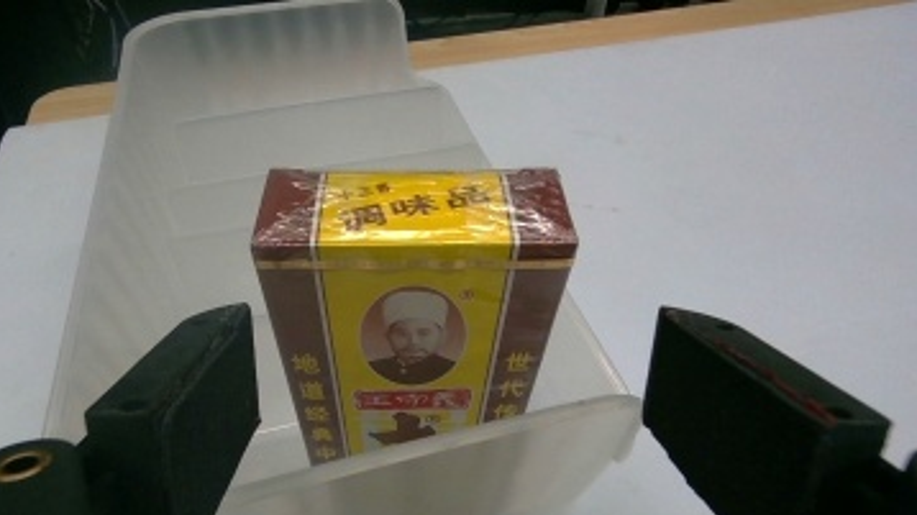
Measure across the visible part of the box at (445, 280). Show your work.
True size: about 5.9 cm
Opposite edges: (273, 322), (575, 249)
Apparent size = sqrt((575 - 273)^2 + (322 - 249)^2) = 311 px
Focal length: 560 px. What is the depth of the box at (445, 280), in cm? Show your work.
Depth = focal length * true size / apparent size = 560 * 5.9 / 311 = 10.6 cm
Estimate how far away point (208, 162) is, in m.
0.26
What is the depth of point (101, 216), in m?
0.16
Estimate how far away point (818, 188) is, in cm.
30.9
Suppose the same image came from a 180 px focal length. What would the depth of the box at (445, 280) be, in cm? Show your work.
Depth = focal length * true size / apparent size = 180 * 5.9 / 311 = 3.4 cm
